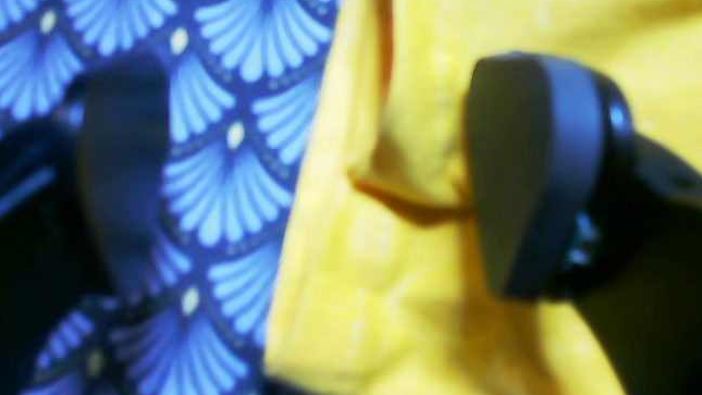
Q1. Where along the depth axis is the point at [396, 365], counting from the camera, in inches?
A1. Approx. 5.1 in

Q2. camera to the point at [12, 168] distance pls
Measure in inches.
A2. Approx. 2.9 in

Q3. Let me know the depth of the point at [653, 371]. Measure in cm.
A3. Approx. 8.1 cm

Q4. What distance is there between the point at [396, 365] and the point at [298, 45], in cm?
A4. Approx. 7.6 cm

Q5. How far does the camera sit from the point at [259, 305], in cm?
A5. Approx. 13.9 cm

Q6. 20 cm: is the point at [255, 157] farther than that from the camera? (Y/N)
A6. N

